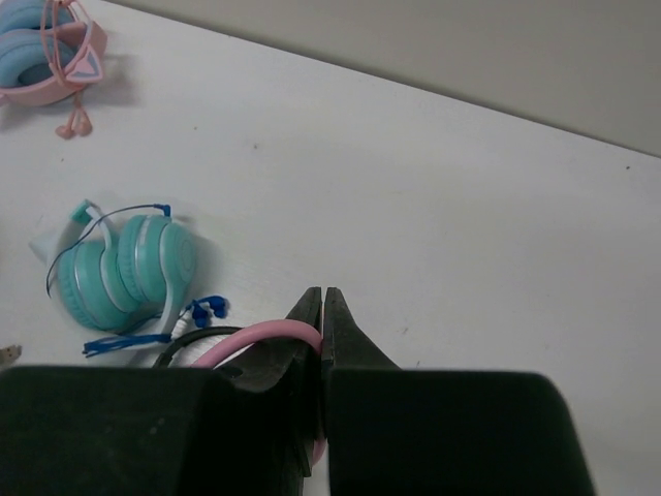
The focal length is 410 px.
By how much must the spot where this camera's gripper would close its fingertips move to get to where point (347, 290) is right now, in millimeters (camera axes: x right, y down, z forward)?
(14, 31, 293)

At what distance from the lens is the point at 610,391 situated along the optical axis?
0.41 meters

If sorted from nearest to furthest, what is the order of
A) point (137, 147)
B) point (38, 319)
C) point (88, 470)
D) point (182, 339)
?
1. point (88, 470)
2. point (182, 339)
3. point (38, 319)
4. point (137, 147)

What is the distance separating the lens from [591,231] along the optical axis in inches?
18.07

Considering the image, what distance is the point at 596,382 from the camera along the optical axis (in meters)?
0.41

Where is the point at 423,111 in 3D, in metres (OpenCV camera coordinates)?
(0.106, -0.168, 0.507)

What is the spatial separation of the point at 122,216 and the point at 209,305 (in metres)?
0.13

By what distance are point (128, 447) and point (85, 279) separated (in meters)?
0.40

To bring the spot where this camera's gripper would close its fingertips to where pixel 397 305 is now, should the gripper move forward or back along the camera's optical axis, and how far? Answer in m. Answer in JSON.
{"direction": "forward", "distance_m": 0.288}

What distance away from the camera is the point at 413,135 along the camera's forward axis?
498 mm

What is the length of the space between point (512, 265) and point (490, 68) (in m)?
0.22

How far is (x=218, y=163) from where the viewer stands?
48.9 centimetres

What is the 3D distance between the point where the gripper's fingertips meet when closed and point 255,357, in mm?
67

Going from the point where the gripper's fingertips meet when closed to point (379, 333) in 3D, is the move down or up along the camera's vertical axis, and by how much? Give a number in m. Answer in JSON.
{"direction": "down", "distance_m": 0.074}

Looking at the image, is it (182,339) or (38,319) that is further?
(38,319)

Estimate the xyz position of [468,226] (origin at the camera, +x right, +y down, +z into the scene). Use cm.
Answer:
(14.7, -2.1, 46.2)

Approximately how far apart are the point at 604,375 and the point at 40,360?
1.933 ft

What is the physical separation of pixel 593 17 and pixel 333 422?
45.2 centimetres

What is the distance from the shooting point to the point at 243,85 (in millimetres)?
522

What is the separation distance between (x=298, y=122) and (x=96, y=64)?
0.24m

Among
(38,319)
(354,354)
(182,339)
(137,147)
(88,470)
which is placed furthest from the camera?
(137,147)

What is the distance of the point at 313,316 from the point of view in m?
0.11

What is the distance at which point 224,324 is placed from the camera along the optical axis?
1.418 feet

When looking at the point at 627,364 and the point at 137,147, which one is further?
the point at 137,147

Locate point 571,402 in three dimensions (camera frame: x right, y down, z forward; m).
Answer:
(0.235, 0.159, 0.406)

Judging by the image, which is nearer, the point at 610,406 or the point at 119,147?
the point at 610,406

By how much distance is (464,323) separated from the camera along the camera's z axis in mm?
430
